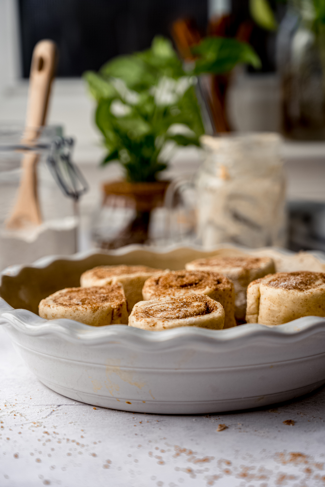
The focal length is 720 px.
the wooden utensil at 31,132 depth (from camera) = 786 mm.
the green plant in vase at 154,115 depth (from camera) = 908 mm.
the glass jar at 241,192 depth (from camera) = 817 mm.
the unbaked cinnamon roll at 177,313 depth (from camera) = 548 mm.
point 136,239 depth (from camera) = 890 mm.
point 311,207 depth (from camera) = 933 mm.
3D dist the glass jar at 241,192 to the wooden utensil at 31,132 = 241 mm.
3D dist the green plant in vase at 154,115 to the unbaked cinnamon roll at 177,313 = 419 mm.
